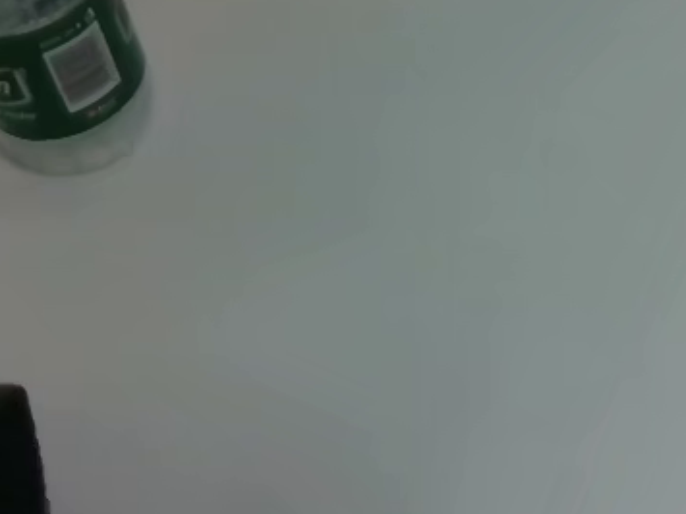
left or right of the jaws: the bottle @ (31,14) left
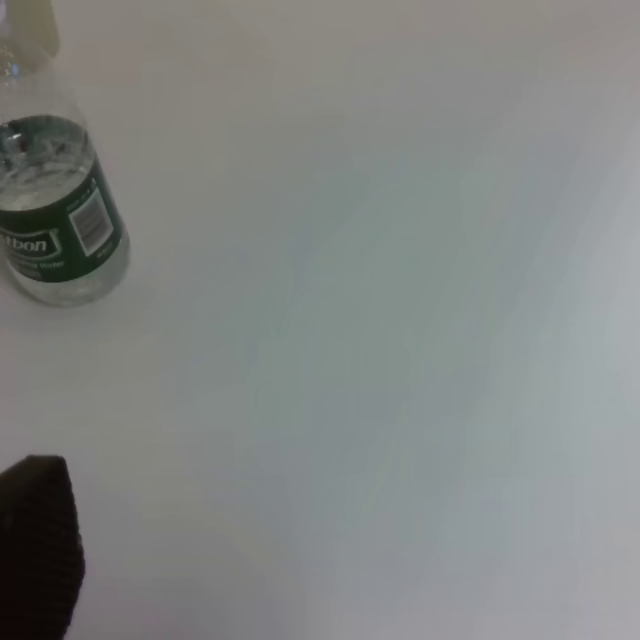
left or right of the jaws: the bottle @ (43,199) left
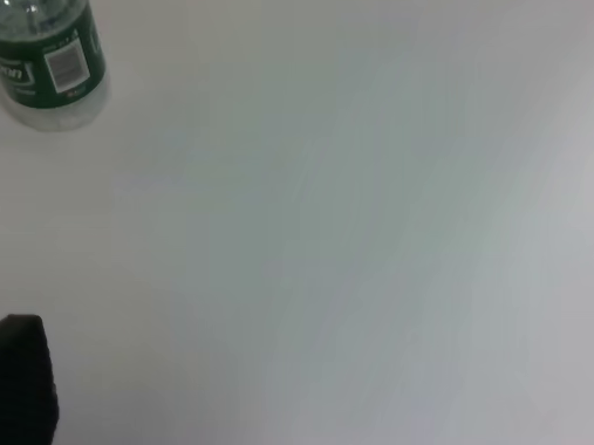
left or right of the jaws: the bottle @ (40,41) left
